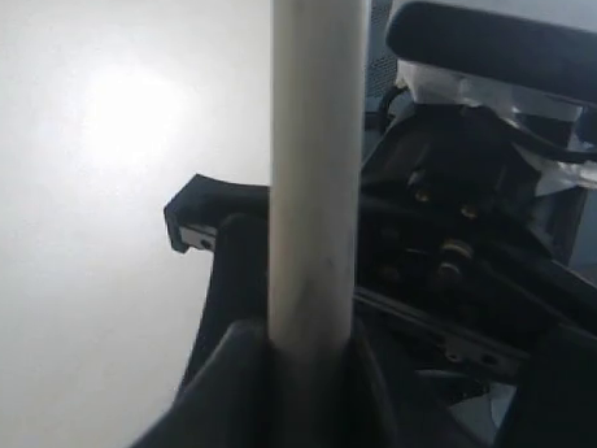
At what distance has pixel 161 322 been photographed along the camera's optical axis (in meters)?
0.460

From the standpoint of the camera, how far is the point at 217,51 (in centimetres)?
64.3

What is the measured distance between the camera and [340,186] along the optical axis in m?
0.089

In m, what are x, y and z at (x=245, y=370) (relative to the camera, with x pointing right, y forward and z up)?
(-0.008, 0.095, -0.021)

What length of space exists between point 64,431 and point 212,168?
0.272 meters

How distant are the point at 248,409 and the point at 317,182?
3.2 cm

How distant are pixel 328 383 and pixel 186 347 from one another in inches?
15.52

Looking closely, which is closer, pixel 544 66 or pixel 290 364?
pixel 290 364

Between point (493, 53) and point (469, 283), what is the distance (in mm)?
54

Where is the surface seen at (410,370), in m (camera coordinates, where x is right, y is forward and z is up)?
(0.017, 0.096, -0.022)

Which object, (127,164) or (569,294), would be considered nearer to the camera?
(569,294)

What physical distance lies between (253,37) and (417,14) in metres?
0.619

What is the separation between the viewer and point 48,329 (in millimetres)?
373

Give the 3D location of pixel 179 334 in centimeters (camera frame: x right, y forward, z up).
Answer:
(-8.7, 47.6, -8.1)

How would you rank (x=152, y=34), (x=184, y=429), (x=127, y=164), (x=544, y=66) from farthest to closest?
(x=152, y=34)
(x=127, y=164)
(x=544, y=66)
(x=184, y=429)

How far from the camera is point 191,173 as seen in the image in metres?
0.543

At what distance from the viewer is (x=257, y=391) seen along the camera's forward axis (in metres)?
0.094

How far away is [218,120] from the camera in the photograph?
610mm

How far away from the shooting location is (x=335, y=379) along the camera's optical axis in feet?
0.330

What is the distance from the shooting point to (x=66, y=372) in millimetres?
376

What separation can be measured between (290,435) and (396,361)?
21 mm

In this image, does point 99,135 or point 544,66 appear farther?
point 99,135

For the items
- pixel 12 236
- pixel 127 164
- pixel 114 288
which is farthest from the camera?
pixel 127 164
